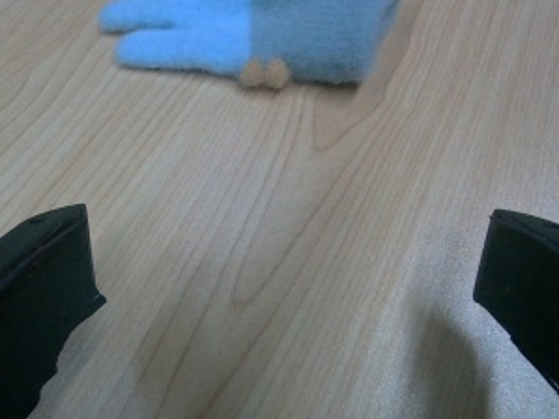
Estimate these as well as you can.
distance camera to the point at column 238, row 283: 5 inches
the point at column 298, row 156 camera depth: 5 inches
the point at column 186, row 146 camera distance: 6 inches
dist the point at column 408, row 176 to the point at column 348, row 300: 2 inches
the point at column 298, row 156 distance from the point at column 417, row 391: 3 inches
the point at column 408, row 176 distance from lens: 5 inches
depth to the point at column 348, row 300: 4 inches
